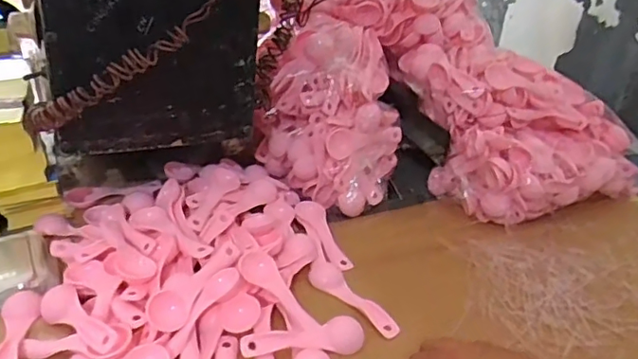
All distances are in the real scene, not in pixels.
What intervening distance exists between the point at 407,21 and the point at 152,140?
0.387 m

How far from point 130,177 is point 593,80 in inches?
42.90

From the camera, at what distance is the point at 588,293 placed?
591mm

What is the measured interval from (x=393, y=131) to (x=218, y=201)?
238 mm

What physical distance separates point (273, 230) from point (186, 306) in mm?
165

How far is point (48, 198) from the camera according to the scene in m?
0.596

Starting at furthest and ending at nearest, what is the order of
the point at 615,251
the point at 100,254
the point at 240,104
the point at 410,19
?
the point at 410,19 → the point at 615,251 → the point at 240,104 → the point at 100,254

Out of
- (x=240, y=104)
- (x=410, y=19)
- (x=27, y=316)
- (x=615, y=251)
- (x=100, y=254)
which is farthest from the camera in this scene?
(x=410, y=19)

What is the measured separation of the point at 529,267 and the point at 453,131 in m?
0.195

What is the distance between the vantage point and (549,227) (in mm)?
689

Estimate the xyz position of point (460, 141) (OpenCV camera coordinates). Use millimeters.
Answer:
(177, -48, 691)

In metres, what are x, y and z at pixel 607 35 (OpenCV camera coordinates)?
(0.643, -0.321, 1.232)

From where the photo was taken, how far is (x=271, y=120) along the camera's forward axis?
0.712 metres

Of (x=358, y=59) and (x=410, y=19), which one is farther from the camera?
(x=410, y=19)

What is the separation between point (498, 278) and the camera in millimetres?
596

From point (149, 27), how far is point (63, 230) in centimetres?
25.1

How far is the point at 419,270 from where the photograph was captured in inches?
23.36

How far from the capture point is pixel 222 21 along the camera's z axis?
1.773 ft

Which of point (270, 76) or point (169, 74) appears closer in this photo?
point (169, 74)

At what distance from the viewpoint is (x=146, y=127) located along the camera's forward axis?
56.4 centimetres

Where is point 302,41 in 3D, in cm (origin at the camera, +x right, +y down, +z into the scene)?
(-1.9, -16.5, 65.1)

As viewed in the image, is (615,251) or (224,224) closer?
(224,224)

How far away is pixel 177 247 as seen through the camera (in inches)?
20.70
